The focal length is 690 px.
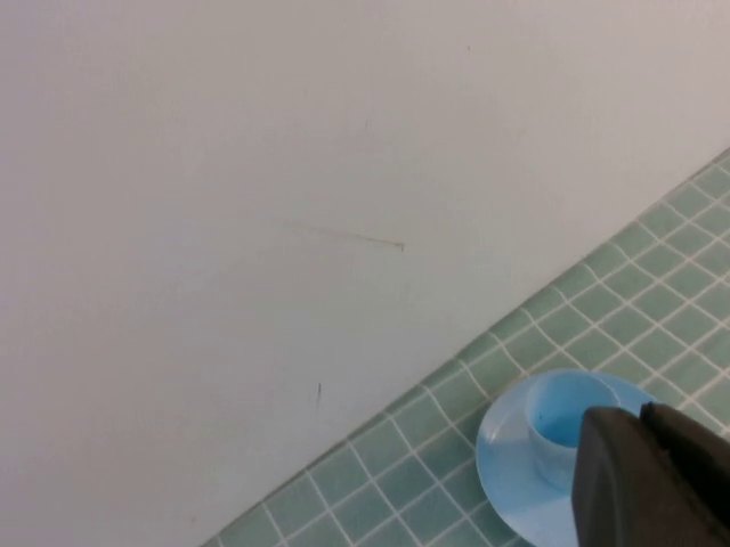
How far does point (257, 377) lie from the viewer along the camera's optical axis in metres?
0.555

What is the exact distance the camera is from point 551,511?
23.60 inches

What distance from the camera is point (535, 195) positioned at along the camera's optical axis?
2.174 ft

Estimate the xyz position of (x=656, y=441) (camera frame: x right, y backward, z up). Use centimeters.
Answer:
(4.1, -9.9, -2.3)

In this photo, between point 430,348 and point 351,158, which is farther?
point 430,348

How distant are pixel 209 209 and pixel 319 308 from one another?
0.147 meters

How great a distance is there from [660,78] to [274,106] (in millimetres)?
444

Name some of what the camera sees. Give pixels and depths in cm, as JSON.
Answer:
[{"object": "plate", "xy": [502, 467], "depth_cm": 63.1}, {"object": "cup", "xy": [557, 413], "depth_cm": 61.4}]

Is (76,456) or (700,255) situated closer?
(76,456)

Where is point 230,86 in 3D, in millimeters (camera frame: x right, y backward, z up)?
(-81, -412, 115)

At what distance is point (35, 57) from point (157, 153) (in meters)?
0.084

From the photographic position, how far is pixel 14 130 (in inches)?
13.93

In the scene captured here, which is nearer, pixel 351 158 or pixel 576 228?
pixel 351 158

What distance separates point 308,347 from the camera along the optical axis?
22.63 inches

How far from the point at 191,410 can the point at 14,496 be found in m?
0.128

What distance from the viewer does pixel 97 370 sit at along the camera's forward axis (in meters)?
0.461

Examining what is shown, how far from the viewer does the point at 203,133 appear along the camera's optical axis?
41.8 cm

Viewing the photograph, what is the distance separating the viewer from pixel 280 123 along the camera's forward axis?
0.445 meters
